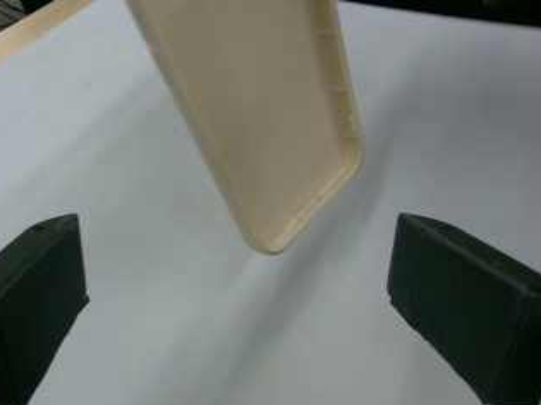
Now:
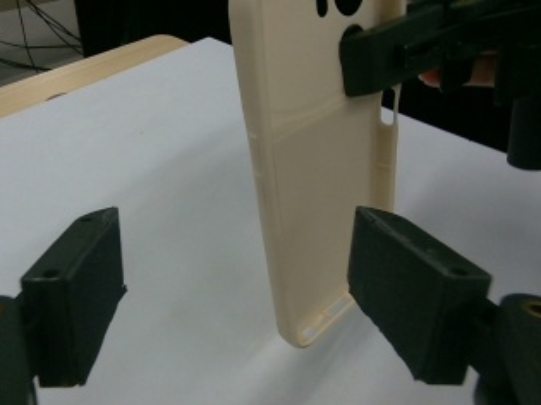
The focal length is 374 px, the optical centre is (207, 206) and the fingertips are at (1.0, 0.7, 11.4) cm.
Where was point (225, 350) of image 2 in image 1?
[203, 279]
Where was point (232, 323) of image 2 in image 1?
[206, 251]
